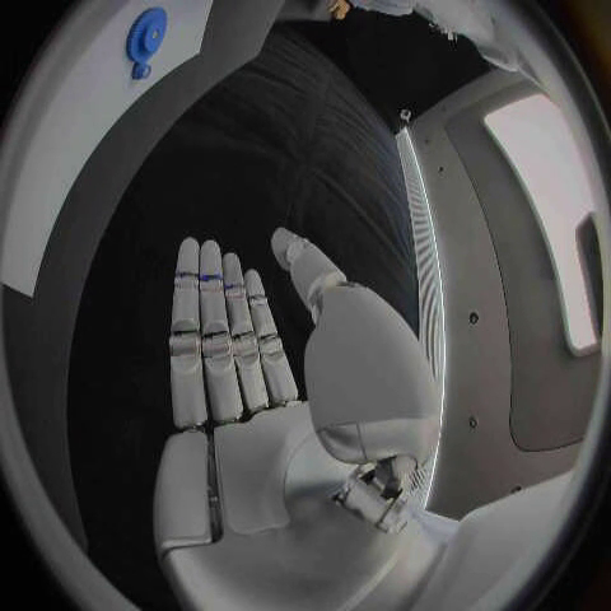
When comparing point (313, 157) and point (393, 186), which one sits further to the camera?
point (393, 186)

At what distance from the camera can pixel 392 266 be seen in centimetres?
103.5

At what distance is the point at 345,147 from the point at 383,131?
1163 mm

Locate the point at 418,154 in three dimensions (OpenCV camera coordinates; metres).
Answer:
(1.452, -1.497, 1.524)

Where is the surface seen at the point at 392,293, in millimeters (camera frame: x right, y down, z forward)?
(576, -62, 991)

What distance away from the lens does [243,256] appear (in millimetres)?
562

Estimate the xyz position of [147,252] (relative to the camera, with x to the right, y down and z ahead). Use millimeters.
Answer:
(-444, -124, 374)

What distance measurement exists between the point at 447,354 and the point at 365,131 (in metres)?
1.697

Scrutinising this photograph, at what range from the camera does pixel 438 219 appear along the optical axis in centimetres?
125.6

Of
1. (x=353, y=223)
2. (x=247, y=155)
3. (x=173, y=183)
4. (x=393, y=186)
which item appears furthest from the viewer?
(x=393, y=186)

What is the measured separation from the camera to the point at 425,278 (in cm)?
119.2

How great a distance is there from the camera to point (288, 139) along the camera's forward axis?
731 millimetres

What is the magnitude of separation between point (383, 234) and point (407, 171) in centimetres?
117.4

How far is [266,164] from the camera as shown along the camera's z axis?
64.7 centimetres

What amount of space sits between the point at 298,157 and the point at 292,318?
650mm

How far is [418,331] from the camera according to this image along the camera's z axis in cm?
110.1

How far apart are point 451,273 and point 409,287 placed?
1.530ft

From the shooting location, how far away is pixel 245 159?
0.593 m

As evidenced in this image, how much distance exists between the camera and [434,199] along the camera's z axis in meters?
1.306

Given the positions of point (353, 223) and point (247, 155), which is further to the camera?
point (353, 223)

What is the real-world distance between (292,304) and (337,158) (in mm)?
830

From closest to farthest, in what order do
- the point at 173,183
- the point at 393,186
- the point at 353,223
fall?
the point at 173,183, the point at 353,223, the point at 393,186

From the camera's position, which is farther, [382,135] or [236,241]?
[382,135]
